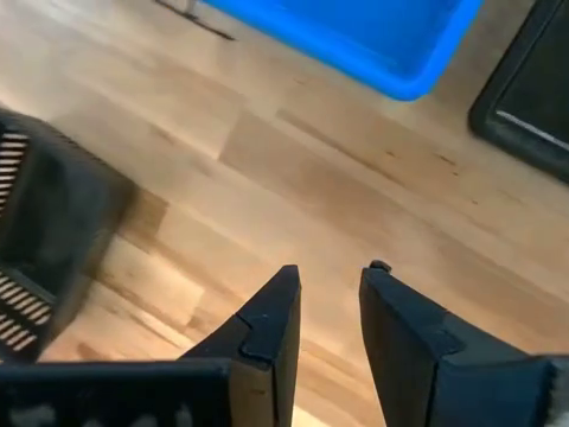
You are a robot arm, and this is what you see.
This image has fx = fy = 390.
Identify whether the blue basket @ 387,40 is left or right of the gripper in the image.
Going by the photo, right.
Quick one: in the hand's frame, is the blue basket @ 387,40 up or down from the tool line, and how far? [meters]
The gripper's vertical error to the blue basket @ 387,40, expressed in its own frame, is 0.072m up.
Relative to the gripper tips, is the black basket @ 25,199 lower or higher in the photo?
In the photo, the black basket @ 25,199 appears higher than the gripper tips.
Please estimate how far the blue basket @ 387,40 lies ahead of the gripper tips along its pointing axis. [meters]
0.141m.
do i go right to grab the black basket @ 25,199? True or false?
false
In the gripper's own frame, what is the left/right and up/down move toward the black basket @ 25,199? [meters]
It's 0.215m to the left and 0.034m down in the gripper's frame.
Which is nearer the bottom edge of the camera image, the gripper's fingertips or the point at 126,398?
The point at 126,398 is nearer the bottom of the camera image than the gripper's fingertips.
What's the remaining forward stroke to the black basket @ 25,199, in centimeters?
Still 17.8cm.
